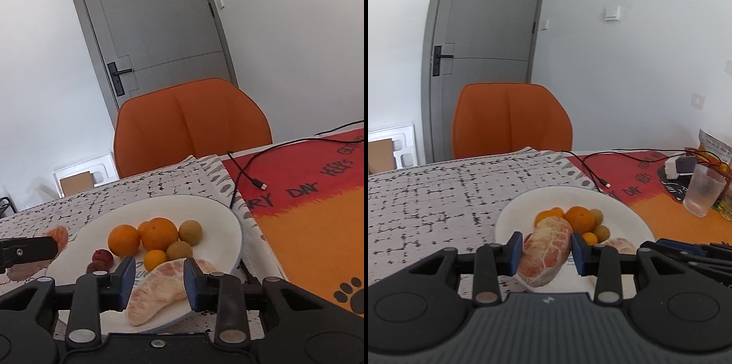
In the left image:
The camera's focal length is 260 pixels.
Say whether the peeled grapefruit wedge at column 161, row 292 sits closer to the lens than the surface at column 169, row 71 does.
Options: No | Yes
Yes
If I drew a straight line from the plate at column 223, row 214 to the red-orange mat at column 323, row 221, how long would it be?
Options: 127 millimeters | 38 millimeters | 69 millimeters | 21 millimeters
127 millimeters
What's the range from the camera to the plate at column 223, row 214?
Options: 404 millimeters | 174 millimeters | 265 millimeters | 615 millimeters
265 millimeters
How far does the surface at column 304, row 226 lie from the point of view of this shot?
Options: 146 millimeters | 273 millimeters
273 millimeters
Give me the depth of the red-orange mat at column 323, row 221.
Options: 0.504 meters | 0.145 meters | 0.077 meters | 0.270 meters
0.270 meters
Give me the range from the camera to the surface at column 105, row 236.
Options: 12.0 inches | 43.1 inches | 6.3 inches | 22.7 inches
12.0 inches
